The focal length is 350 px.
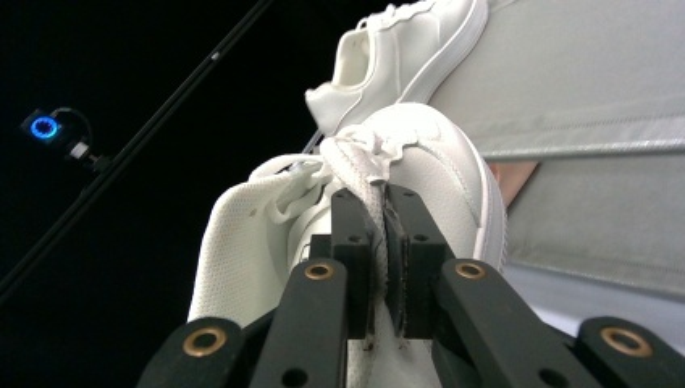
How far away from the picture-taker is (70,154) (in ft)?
3.411

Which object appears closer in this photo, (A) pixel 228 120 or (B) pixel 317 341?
(B) pixel 317 341

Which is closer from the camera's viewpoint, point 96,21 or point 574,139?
point 574,139

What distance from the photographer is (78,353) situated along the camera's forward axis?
3.494 feet

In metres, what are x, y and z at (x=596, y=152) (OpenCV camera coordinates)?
(0.150, -0.024, 0.205)

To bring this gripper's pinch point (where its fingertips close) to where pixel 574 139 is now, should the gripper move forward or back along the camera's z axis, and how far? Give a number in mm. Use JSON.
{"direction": "forward", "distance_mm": 108}

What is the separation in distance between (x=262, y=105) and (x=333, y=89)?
1076 millimetres

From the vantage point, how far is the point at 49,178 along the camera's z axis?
101.8 cm

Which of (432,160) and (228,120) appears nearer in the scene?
(432,160)

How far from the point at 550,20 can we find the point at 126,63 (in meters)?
1.193

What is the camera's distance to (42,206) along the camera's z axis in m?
1.012

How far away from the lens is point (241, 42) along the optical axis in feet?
4.175

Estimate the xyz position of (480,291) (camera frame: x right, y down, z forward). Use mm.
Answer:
(26, 18, 65)

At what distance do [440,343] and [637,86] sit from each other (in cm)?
23.8

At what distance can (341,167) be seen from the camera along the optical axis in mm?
122

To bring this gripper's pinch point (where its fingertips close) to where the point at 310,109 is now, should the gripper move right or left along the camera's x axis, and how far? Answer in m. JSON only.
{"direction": "left", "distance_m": 0.038}

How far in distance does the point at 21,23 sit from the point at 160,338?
1.021 meters

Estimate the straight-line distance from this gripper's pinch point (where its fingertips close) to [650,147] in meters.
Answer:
0.174

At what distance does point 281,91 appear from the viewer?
4.475 ft

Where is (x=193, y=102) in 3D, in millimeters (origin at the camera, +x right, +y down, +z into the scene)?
(-508, -310, 1197)

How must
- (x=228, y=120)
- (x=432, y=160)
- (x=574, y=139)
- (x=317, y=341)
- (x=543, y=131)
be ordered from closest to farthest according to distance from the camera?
(x=317, y=341) < (x=432, y=160) < (x=574, y=139) < (x=543, y=131) < (x=228, y=120)

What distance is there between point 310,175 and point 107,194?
46.23 inches

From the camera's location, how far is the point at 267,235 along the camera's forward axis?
5.50 inches

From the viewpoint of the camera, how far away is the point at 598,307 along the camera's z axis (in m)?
0.321

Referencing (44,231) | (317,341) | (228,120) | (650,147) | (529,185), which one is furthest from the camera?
(228,120)

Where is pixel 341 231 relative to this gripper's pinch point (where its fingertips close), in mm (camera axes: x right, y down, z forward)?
(-9, 3, -27)

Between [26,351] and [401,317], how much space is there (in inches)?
53.62
